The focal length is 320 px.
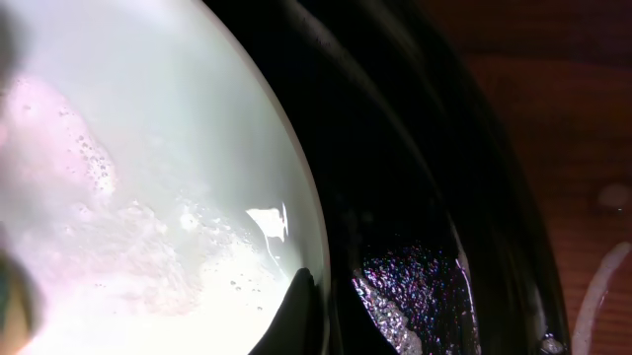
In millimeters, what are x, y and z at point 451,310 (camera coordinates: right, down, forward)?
(45, 43, 102)

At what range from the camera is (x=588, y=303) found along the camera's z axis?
0.315 feet

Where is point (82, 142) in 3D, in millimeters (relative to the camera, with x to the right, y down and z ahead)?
(-73, -11, 101)

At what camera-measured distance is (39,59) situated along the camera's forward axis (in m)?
0.10

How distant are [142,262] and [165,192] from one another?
2.9 centimetres

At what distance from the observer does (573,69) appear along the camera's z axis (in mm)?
79

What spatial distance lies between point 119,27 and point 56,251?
8.2 centimetres

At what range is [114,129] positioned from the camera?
9.9 cm

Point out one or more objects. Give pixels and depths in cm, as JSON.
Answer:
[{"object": "tray wall", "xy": [396, 177], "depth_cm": 9.2}]

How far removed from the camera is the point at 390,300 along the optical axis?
0.343 ft

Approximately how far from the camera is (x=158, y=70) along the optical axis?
0.298 feet

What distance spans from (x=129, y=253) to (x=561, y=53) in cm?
14.2

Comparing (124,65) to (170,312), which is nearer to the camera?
(124,65)

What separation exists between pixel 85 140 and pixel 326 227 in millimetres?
81

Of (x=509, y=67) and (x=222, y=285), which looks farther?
(x=222, y=285)

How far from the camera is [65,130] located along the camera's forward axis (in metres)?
0.10

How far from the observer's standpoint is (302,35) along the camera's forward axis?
84 mm
